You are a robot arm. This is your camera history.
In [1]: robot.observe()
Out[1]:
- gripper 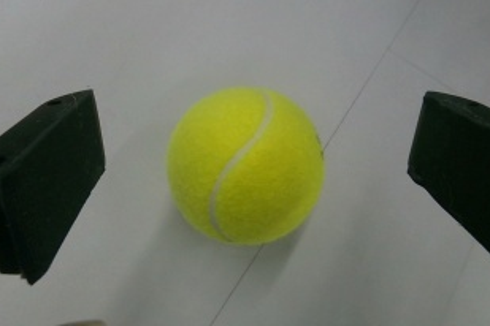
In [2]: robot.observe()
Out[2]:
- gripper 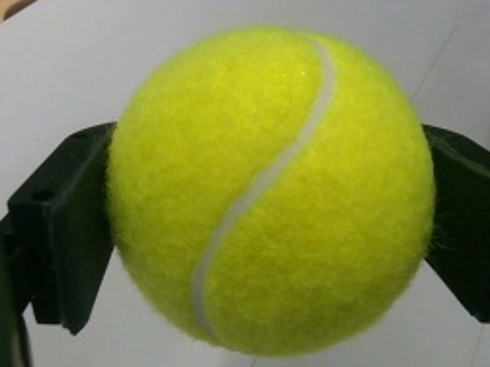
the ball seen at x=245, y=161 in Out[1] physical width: 0.061 meters
